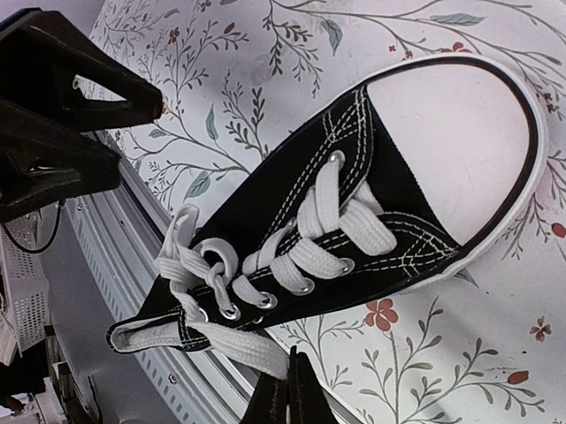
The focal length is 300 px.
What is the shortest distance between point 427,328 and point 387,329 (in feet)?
0.07

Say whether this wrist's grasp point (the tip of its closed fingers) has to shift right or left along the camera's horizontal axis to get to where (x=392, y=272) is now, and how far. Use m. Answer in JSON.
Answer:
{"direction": "right", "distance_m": 0.038}

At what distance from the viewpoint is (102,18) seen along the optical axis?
0.39 metres

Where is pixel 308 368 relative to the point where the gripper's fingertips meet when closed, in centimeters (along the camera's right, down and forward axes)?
(0.5, -0.6, -1.4)

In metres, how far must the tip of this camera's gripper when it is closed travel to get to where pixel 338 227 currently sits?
0.05

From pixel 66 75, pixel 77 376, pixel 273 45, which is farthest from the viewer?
pixel 77 376

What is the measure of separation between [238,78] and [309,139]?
99 mm

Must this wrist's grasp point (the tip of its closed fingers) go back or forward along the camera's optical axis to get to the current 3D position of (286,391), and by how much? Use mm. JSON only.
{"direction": "back", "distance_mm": 22}

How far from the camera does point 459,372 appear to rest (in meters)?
0.11

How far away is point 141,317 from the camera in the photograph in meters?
0.17

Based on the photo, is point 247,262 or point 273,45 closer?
point 247,262

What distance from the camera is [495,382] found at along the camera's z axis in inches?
4.04

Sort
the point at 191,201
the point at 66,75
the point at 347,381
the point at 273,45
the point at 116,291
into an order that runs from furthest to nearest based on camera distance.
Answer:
1. the point at 116,291
2. the point at 191,201
3. the point at 273,45
4. the point at 347,381
5. the point at 66,75

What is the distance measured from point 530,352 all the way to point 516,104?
0.355 ft

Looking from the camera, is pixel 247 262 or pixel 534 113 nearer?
pixel 534 113

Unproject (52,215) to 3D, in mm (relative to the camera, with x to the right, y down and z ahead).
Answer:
(-462, 10, 479)

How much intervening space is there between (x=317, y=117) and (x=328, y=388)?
0.15 metres

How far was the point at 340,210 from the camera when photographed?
10.5 centimetres

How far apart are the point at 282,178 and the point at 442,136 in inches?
2.86

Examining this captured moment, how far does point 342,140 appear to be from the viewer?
113 mm

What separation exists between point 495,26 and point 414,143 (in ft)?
0.30

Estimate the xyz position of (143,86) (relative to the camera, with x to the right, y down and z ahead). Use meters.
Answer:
(-0.057, -0.050, 0.106)

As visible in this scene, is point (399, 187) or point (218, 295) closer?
point (399, 187)

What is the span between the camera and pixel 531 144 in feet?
0.23

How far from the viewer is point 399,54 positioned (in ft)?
0.43

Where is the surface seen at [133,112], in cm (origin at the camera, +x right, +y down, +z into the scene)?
(-6.6, -4.3, 11.6)

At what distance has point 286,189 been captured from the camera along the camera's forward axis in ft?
0.44
